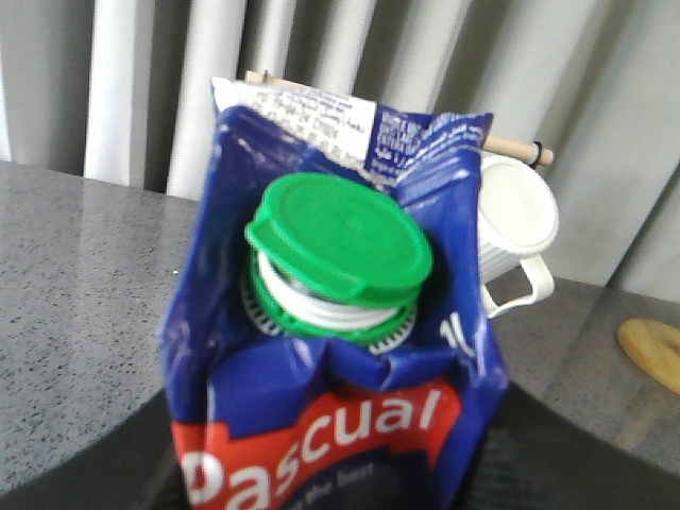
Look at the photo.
Along the camera's viewing axis, point (402, 426) is 0.083m out.
Point (236, 493) lies at roughly 0.071m from the camera.
The z-distance from the camera to point (338, 421) is 0.079m.
